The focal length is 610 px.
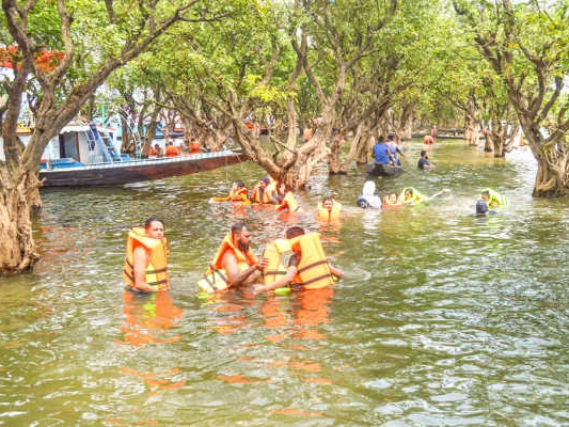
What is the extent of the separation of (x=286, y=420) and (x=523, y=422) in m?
2.19

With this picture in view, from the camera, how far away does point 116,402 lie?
613cm

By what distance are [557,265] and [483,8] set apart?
11.7m

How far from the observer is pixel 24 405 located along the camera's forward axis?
6158mm

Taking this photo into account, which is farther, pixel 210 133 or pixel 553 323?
pixel 210 133

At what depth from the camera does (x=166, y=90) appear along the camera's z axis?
31.5 meters

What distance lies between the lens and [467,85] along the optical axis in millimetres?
29942

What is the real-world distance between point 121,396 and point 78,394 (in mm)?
468

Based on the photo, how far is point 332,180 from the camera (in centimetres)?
2776

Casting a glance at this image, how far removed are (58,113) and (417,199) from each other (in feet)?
40.6

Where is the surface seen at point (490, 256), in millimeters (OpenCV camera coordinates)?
(4199, 881, 12368)

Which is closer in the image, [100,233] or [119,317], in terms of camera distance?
[119,317]

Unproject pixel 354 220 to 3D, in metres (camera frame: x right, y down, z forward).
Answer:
(2.00, 0.20, 17.32)

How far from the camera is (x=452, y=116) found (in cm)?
7906

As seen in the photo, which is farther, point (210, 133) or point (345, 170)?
point (210, 133)

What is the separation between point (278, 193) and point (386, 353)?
14.5 m

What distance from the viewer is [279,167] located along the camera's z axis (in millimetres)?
22525

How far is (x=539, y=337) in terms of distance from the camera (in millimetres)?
7637

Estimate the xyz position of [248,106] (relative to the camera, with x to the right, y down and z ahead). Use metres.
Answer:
(-1.37, -4.05, 23.08)

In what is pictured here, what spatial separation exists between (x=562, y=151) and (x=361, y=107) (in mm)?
13843

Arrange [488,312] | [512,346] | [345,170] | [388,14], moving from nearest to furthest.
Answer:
[512,346] < [488,312] < [388,14] < [345,170]

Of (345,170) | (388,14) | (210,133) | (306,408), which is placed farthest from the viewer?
(210,133)

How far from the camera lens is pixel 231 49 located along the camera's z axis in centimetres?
2322
